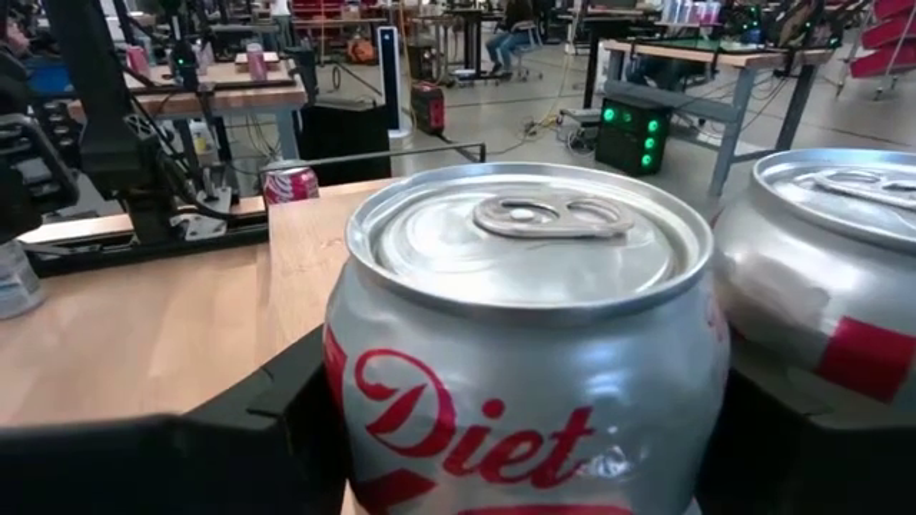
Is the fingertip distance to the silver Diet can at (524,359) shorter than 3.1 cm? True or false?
False.
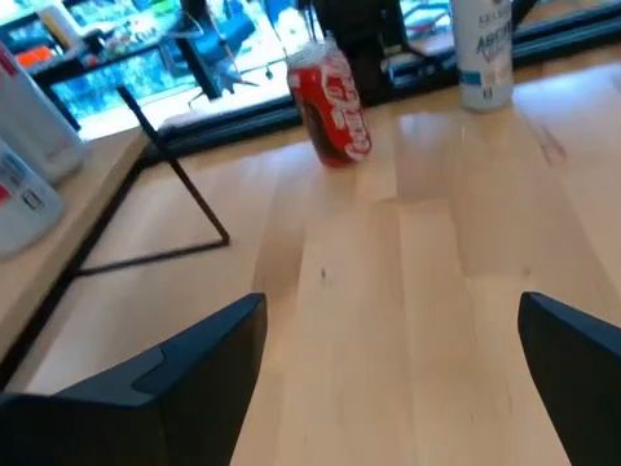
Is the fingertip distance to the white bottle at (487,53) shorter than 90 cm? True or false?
True.
